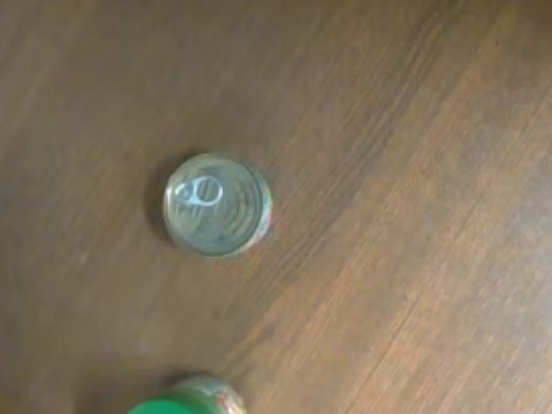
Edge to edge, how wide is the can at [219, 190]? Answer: Roughly 7.9 centimetres
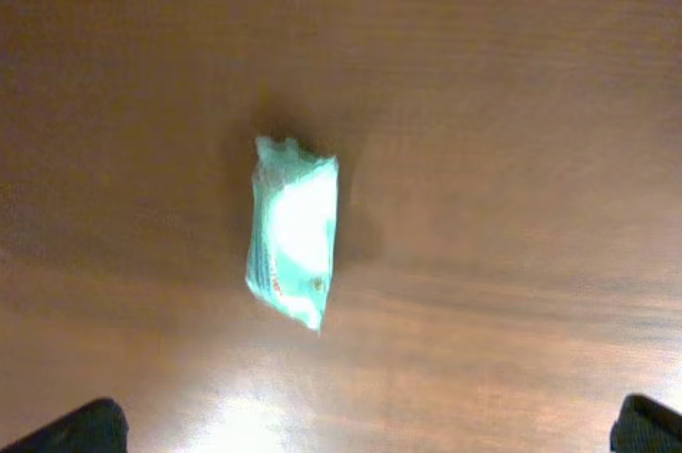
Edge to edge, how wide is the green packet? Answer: Roughly 5.1 centimetres
